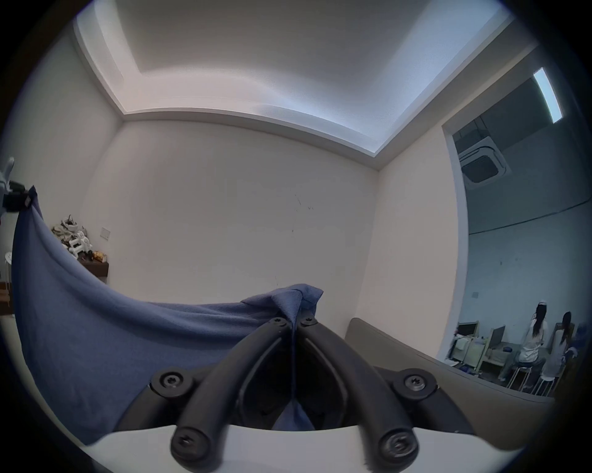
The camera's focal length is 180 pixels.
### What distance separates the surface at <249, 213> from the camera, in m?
1.30 m

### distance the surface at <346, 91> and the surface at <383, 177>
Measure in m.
0.90 m

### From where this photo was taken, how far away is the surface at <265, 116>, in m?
1.31 m

